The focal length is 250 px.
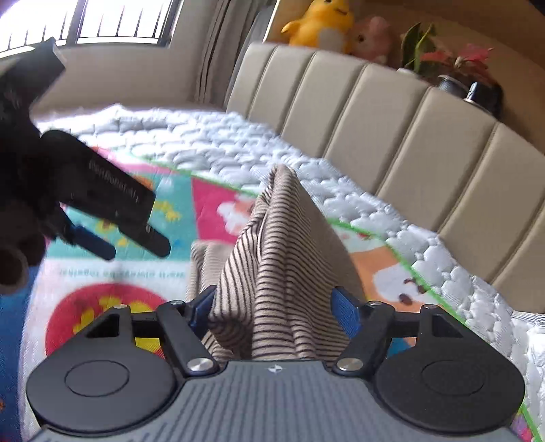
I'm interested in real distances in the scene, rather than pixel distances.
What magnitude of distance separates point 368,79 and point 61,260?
0.729 meters

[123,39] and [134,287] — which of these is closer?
[134,287]

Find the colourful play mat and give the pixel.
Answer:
(102, 306)

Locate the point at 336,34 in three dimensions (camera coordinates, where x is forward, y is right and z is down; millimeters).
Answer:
(794, 250, -804)

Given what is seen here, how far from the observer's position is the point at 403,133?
52.1 cm

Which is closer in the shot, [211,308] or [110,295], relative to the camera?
[211,308]

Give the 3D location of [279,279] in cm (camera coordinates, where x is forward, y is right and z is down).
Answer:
(12.4, 0.2, 2.5)

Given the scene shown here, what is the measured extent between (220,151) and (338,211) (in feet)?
0.941

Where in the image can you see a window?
[102,20]

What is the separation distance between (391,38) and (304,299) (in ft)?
4.306

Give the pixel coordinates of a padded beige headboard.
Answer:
[391, 129]

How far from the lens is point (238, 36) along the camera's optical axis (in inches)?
53.93

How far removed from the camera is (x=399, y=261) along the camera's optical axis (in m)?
0.374

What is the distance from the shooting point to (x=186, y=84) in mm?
1453

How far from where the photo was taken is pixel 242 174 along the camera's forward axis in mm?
486

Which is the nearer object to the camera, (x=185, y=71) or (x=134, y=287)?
(x=134, y=287)

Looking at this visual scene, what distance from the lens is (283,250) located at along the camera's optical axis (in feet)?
0.435

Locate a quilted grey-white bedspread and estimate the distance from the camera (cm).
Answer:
(211, 142), 58.7 cm

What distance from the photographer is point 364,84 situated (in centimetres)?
56.2

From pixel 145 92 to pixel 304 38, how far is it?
1.093 metres

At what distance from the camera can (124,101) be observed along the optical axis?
120.9cm
